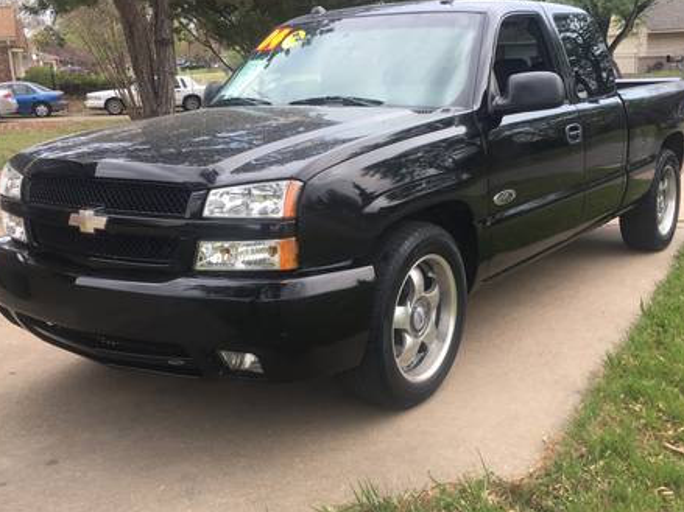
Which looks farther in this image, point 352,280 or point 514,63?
point 514,63

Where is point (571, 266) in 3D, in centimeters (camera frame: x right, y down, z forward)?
(173, 8, 615)

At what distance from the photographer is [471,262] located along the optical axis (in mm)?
4068

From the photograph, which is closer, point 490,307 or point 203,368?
point 203,368

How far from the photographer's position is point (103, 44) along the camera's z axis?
62.6ft

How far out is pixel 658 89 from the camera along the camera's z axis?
6.13 metres

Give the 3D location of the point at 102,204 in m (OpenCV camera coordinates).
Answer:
(-0.95, -0.20, 3.29)

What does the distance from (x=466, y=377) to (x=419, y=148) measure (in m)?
1.27

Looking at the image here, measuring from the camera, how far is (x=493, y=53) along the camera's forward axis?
4.27m

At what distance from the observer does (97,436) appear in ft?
12.1

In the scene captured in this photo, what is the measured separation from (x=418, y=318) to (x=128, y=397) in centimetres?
148

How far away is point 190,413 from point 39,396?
85cm

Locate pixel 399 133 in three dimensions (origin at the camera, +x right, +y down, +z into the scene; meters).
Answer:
(0.25, -0.53, 3.55)

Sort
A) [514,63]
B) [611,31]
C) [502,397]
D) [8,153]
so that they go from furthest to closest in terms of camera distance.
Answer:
[611,31]
[8,153]
[514,63]
[502,397]

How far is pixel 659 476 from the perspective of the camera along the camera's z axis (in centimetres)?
305

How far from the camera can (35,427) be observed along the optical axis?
12.5 feet

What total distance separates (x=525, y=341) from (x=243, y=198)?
7.28 feet

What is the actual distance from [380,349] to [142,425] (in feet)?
3.92

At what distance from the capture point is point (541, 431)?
353 cm

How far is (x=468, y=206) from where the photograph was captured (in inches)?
153

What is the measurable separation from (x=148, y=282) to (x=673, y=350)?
268cm

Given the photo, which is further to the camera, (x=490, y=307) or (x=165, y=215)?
(x=490, y=307)

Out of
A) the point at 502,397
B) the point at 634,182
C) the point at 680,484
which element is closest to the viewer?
the point at 680,484
